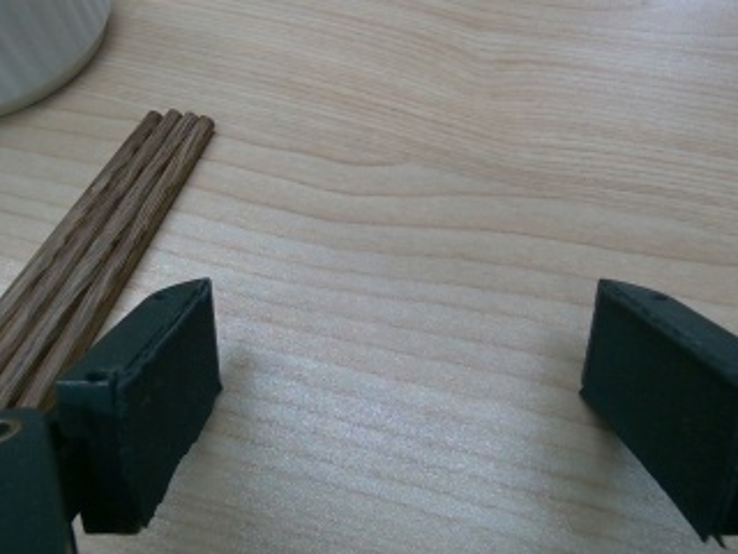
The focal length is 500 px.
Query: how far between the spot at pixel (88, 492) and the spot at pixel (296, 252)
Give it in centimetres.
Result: 6.8
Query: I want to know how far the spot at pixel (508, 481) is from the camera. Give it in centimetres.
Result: 9.5
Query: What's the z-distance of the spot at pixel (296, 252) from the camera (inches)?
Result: 4.7
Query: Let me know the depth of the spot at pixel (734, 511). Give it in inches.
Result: 2.5
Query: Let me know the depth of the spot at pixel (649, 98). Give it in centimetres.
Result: 14.6
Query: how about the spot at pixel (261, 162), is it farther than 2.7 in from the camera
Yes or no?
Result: yes
